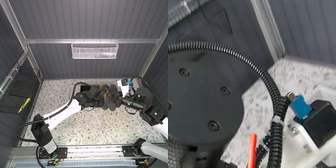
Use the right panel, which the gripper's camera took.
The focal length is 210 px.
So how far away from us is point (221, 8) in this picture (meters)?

0.791 m.

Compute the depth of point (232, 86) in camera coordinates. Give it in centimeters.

13.7 cm.

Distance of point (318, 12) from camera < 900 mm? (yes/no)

Yes.

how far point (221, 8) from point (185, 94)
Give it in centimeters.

72.7 cm.

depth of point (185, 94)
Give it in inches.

4.6 in.

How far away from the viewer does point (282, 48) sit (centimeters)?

98.0 cm.

